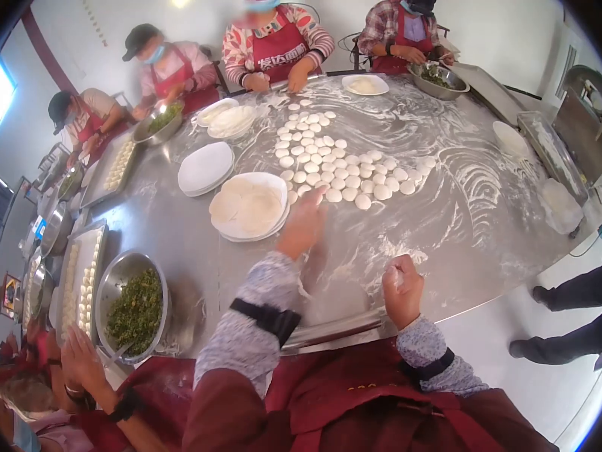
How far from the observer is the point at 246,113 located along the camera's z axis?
2.262 feet

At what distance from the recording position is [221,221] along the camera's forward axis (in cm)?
50.2

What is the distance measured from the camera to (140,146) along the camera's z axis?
780 mm

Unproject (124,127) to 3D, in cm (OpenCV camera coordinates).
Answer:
(-113.3, -65.6, 106.8)

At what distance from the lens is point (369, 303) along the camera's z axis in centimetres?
42.4

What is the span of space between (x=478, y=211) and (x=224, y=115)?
82.5cm

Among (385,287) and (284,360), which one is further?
(284,360)

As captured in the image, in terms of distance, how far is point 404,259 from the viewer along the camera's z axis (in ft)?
1.069

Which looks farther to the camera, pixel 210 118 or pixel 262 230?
pixel 210 118

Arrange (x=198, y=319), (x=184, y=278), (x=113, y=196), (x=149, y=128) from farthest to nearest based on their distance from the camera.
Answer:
1. (x=149, y=128)
2. (x=113, y=196)
3. (x=184, y=278)
4. (x=198, y=319)

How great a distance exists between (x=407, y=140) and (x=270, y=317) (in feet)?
1.957

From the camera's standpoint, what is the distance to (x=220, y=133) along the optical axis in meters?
0.663

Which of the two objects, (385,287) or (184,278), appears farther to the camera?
(184,278)

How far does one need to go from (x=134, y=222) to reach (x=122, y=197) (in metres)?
0.183

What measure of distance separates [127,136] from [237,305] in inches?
45.14

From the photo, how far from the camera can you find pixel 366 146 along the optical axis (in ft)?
1.964

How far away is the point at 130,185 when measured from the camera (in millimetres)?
702

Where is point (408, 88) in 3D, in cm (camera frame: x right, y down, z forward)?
(42.2, -53.9, 71.5)

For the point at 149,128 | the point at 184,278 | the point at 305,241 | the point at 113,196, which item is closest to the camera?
the point at 305,241

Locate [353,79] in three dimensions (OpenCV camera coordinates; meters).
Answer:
(0.208, -0.579, 0.762)

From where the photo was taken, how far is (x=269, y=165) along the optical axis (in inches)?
24.11

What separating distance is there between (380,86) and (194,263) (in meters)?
0.846

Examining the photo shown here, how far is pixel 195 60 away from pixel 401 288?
119.3 centimetres
